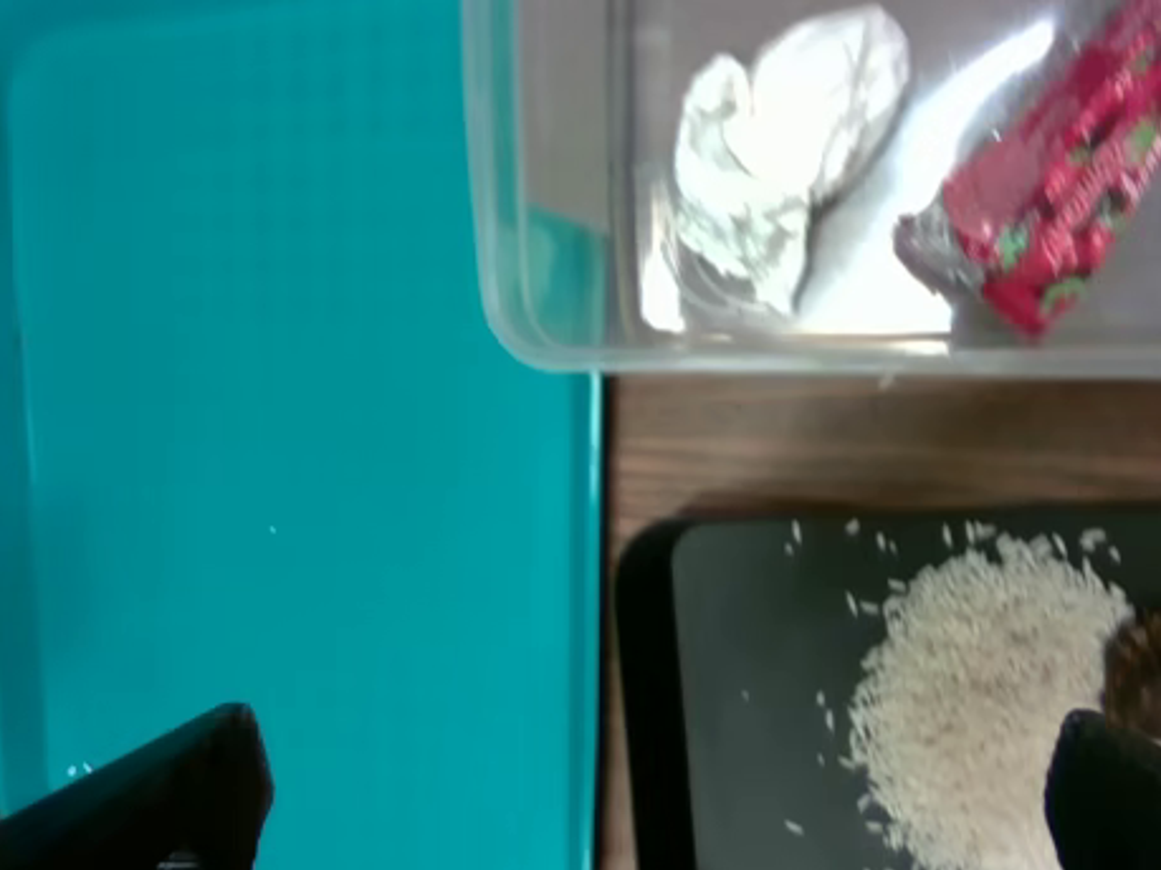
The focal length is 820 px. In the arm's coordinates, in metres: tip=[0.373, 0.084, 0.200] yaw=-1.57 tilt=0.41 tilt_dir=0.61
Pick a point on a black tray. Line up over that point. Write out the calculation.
Black tray: pixel (742, 631)
Going straight down, the gripper lands at: (795, 496)
Offset right in the picture ≈ -0.017 m
Offset up in the picture ≈ -0.050 m
Picture right, in the arm's axes = (cos(yaw), sin(yaw)) = (cos(-1.57), sin(-1.57)) = (0.001, -1.000)
Picture up, in the arm's axes = (-sin(yaw), cos(yaw)) = (1.000, 0.001)
Move = offset right × picture right + offset up × picture up = -0.017 × (0.001, -1.000) + (-0.050) × (1.000, 0.001) = (-0.050, 0.017) m
New position = tip + move = (0.373, 0.084) + (-0.050, 0.017) = (0.323, 0.101) m
Distance to move = √((-0.050)² + 0.017²) = 0.053 m
Already lined up (within 0.02 m)? 0.053 ≥ 0.02, so no
